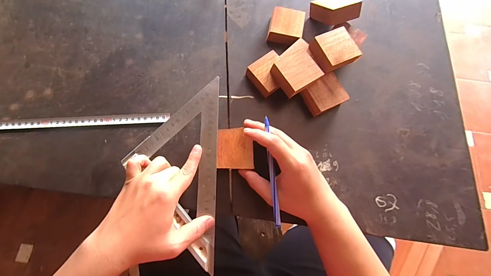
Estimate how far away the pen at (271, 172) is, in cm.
31.6
